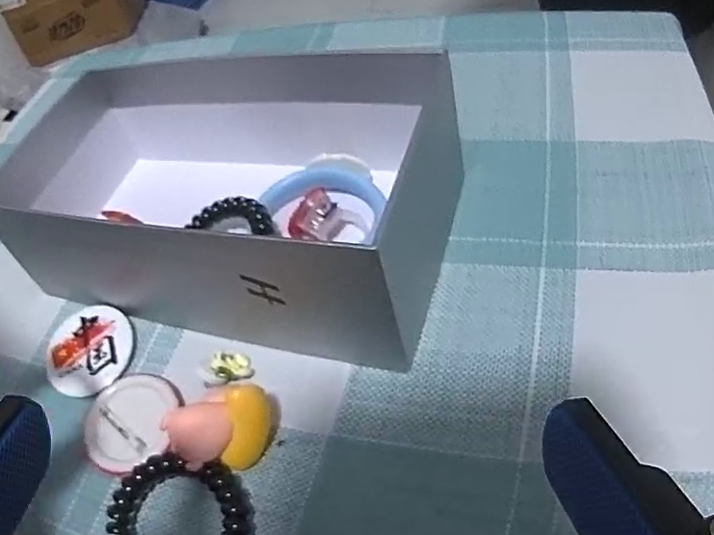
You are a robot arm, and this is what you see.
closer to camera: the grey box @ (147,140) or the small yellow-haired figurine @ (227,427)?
the small yellow-haired figurine

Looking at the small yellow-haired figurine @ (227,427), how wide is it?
33 millimeters

